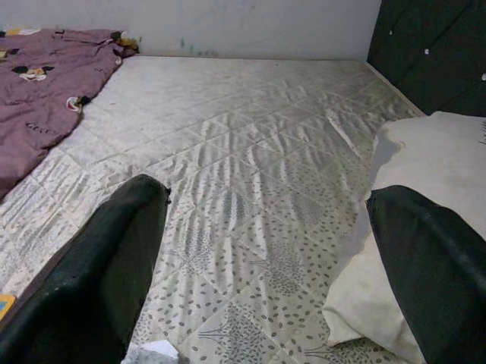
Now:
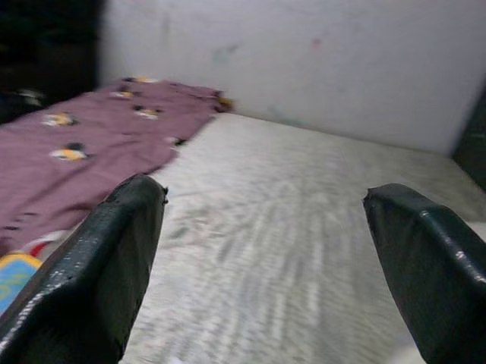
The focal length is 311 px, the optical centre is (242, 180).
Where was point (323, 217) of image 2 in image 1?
[256, 148]
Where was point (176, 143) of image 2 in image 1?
[79, 103]
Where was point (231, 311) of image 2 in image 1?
[178, 269]
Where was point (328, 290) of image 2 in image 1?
[272, 220]
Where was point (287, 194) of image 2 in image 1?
[215, 133]
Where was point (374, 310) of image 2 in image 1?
[318, 227]
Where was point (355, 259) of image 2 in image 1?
[294, 183]
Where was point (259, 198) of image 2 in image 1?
[186, 144]
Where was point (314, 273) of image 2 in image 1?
[256, 208]
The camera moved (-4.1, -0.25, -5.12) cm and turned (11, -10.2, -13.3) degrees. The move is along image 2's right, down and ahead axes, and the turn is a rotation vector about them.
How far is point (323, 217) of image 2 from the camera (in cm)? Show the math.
In image 1: (256, 148)
Lens distortion: small
With the camera's turn undone = (256, 148) rotated by (-11, 10.2, 13.3) degrees = (312, 218)
Disparity in x = 312 - 323 = -11 px
Pixels from centre = 312 - 242 = 70 px
Depth = (focal length · move right - pixels from centre · move ahead) / disparity = (311 · (-4.1) - 70 · (-5.12)) / (-11) = (-1275.1 - (-358.4)) / (-11) = -916.7 / (-11) = 83.3 cm
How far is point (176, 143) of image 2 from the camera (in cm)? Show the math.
In image 1: (79, 103)
Lens distortion: small
With the camera's turn undone = (79, 103) rotated by (-11, 10.2, 13.3) degrees = (161, 141)
Disparity in x = 161 - 176 = -15 px
Pixels from centre = 161 - 242 = -81 px
Depth = (focal length · move right - pixels from centre · move ahead) / disparity = (311 · (-4.1) - (-81) · (-5.12)) / (-15) = (-1275.1 - 414.72) / (-15) = -1689.82 / (-15) = 112.7 cm
